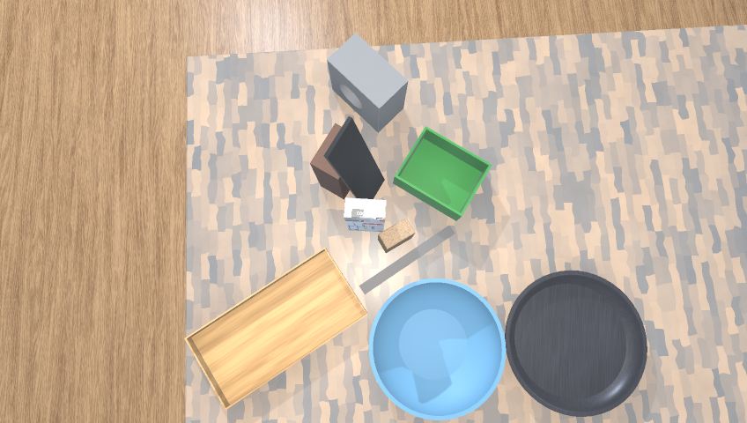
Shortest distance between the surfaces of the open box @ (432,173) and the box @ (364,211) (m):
0.04
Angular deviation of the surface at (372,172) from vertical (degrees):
14
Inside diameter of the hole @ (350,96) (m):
0.04
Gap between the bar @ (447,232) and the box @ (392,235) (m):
0.01
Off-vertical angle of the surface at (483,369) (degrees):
44
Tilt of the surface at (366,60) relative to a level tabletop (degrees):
0
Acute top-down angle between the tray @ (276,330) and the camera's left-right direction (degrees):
33
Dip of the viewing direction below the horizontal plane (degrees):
80
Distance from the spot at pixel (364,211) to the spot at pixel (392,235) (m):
0.05
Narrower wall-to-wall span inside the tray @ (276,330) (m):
0.08
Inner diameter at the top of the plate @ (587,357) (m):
0.14
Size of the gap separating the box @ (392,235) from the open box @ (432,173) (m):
0.04
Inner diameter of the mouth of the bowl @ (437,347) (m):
0.13
